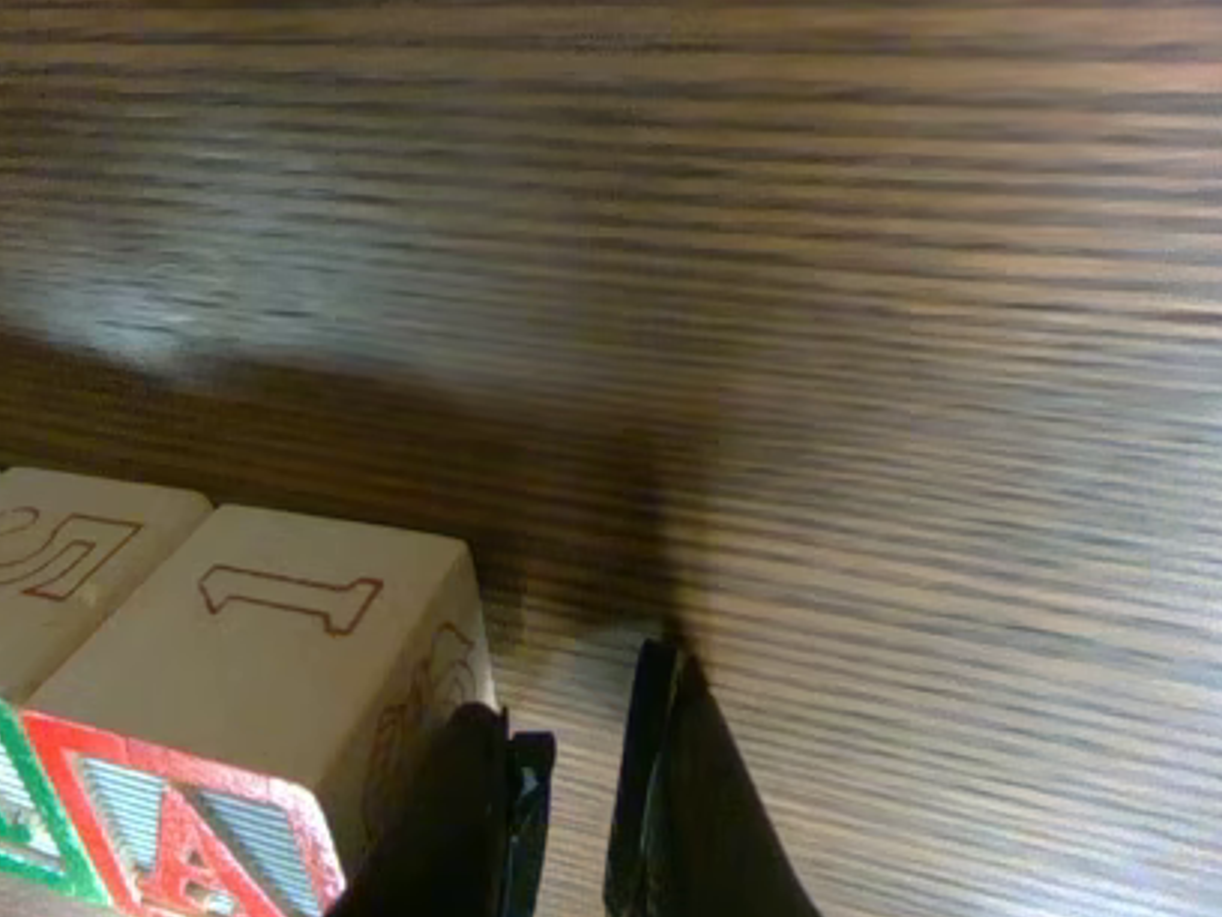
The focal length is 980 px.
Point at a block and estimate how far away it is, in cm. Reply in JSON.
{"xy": [238, 717], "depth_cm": 8.0}
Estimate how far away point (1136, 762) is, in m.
0.08
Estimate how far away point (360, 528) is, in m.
0.10
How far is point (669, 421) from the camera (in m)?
0.08
